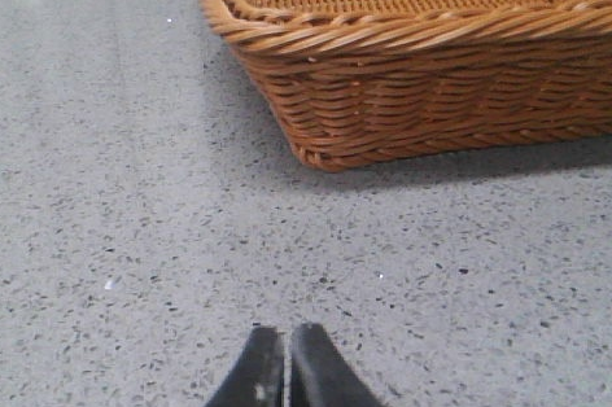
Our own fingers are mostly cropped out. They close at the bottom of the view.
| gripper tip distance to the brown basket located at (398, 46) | 5 inches |
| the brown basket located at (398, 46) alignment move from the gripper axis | right 2 inches, up 2 inches |
